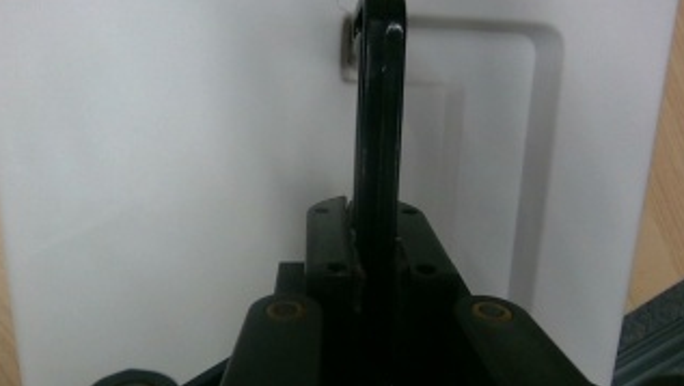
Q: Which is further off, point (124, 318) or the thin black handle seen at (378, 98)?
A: Between point (124, 318) and the thin black handle seen at (378, 98), the one lying at greater depth is point (124, 318).
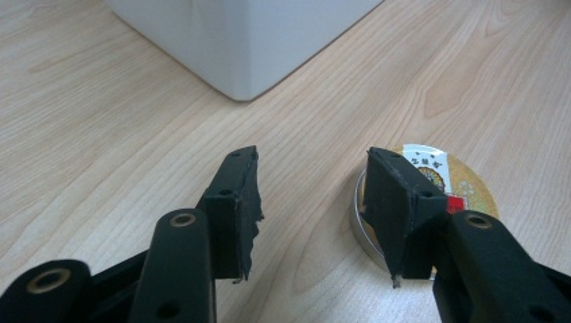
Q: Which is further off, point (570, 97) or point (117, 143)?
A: Between point (570, 97) and point (117, 143), the one lying at greater depth is point (570, 97).
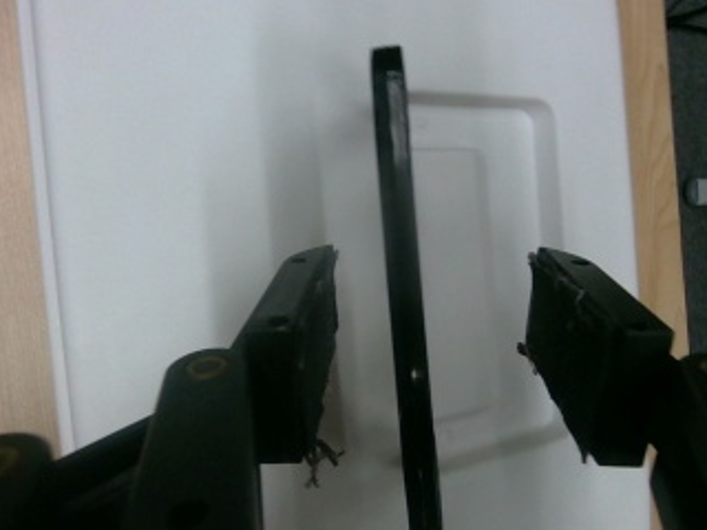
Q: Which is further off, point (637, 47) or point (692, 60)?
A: Between point (637, 47) and point (692, 60), the one lying at greater depth is point (692, 60).
